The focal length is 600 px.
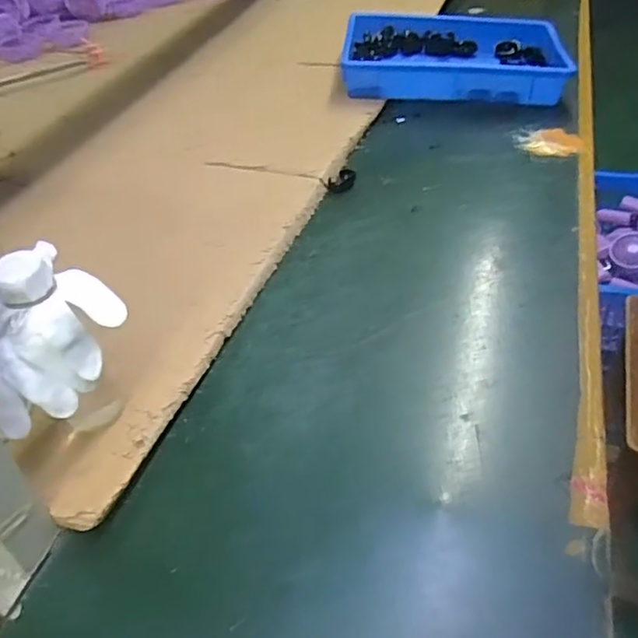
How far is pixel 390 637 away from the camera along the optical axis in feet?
1.366

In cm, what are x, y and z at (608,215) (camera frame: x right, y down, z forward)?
(66.4, -23.9, 139.0)

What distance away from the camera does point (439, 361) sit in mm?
580

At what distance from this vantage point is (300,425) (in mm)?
543

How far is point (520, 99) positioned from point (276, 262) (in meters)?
0.514

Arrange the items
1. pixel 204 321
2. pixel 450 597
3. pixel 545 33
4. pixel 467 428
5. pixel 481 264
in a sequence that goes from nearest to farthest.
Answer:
1. pixel 450 597
2. pixel 467 428
3. pixel 204 321
4. pixel 481 264
5. pixel 545 33

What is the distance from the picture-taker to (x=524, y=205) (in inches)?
30.14

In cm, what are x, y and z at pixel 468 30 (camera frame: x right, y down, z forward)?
(26.7, -51.4, 107.8)

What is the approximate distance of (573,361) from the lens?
565mm

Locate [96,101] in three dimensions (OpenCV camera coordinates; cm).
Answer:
(-38.3, -37.4, 104.0)

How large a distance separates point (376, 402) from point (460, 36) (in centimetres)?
80.9

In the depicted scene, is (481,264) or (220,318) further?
(481,264)

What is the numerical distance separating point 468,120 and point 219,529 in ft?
2.476

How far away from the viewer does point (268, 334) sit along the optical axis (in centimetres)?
62.2

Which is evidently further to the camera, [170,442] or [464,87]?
[464,87]

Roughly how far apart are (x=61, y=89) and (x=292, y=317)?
73.6 cm

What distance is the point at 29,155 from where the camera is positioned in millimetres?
926

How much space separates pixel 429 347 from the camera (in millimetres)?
595

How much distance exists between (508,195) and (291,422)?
0.441m

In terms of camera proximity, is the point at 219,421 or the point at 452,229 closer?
the point at 219,421

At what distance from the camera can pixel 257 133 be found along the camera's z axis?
0.914 m

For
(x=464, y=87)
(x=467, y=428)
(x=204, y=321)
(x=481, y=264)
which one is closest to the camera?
(x=467, y=428)

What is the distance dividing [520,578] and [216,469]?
0.815ft
